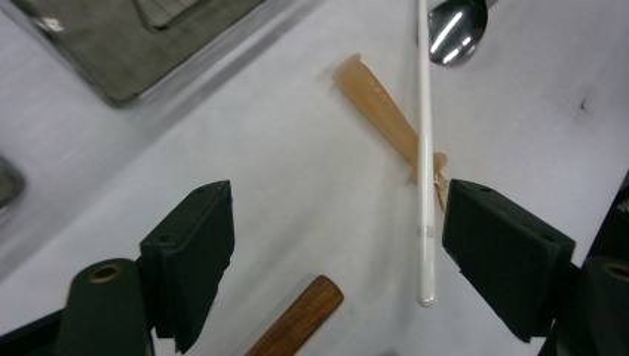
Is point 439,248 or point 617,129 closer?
point 439,248

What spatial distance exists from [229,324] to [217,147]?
0.087 m

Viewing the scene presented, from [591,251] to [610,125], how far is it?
0.303ft

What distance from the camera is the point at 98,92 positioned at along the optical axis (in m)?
0.165

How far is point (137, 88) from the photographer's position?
0.534ft

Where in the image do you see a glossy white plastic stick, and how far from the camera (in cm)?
(425, 149), 17.7 cm

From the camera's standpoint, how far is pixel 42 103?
6.39 inches

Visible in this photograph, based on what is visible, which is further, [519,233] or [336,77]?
[336,77]

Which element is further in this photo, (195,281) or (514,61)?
(514,61)

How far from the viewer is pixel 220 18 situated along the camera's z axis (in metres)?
0.177

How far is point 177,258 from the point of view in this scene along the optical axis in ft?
0.213

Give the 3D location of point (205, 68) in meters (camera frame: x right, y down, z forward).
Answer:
(-0.062, -0.062, 0.181)

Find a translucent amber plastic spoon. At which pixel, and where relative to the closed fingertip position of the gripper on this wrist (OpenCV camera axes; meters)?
(384, 111), offset (0.029, -0.044, 0.064)

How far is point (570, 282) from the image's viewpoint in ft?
0.215

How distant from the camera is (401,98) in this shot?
0.644 feet

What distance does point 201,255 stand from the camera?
75 millimetres

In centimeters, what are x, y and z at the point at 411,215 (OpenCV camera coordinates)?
(5.3, 2.0, 17.6)

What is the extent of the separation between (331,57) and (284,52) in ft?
0.095

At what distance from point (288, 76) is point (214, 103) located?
4.5cm
